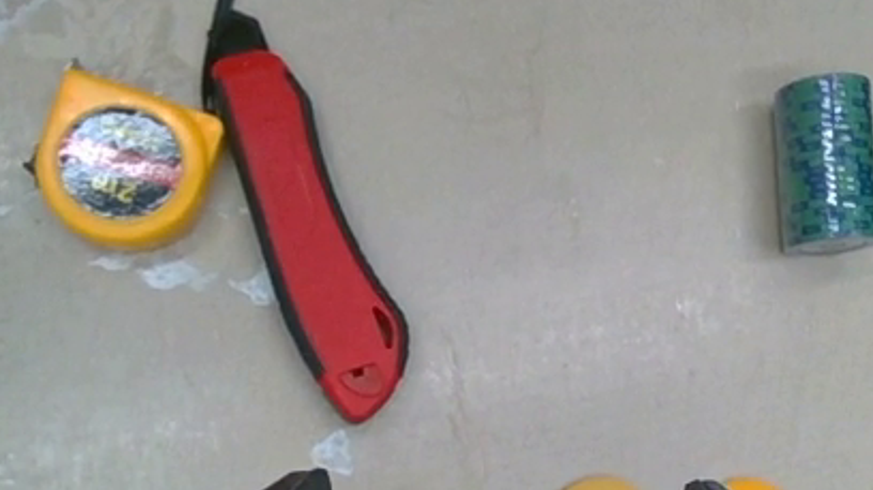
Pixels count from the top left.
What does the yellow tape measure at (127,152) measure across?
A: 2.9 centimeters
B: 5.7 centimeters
B

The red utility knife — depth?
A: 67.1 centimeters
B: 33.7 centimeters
B

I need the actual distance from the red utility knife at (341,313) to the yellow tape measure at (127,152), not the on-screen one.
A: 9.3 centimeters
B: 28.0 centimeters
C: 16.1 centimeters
A

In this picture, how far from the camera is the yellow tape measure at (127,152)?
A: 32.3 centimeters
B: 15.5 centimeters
A

